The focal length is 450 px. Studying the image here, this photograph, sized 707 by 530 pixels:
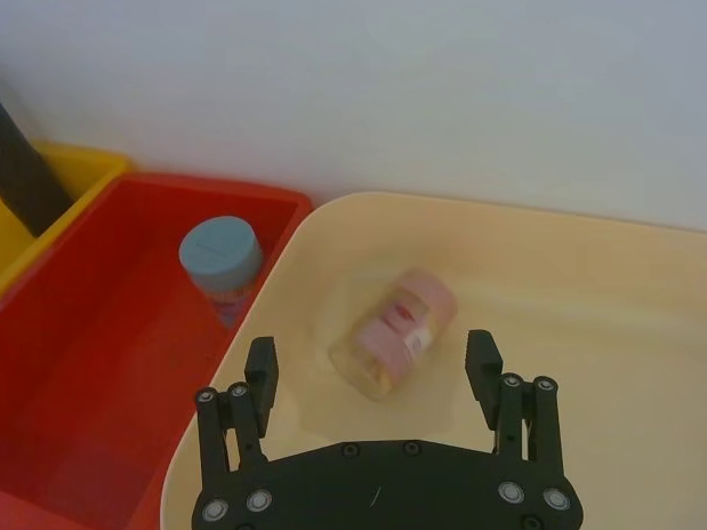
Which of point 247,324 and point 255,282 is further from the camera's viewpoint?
point 255,282

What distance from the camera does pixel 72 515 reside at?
269 mm

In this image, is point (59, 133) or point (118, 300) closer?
point (118, 300)

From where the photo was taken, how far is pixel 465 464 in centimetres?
10.8

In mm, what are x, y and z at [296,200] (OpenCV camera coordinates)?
(-42, -47, 328)

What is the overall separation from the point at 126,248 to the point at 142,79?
5.45 inches

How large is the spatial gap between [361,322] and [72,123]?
0.310 m

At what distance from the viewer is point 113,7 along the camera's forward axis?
287 millimetres

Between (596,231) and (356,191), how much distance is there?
0.161m

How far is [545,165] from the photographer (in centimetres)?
26.1

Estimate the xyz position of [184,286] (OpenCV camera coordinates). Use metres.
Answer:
(-0.139, 0.017, 0.370)

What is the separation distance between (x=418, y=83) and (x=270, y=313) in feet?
0.527

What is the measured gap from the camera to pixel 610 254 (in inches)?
10.70

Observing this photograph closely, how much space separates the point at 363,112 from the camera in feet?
0.923

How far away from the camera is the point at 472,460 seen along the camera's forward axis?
0.109m

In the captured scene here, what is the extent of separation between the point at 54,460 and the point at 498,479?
1.003 feet

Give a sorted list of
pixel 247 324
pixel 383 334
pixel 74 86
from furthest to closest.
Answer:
pixel 74 86, pixel 383 334, pixel 247 324

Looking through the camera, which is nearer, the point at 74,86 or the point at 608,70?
the point at 608,70

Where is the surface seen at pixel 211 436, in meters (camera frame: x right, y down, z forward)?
(-0.042, 0.051, 0.132)

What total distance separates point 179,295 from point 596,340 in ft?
1.013

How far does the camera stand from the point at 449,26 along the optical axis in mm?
225

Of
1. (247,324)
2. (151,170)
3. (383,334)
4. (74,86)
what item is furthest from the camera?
(151,170)

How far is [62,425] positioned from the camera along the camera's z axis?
0.999 ft
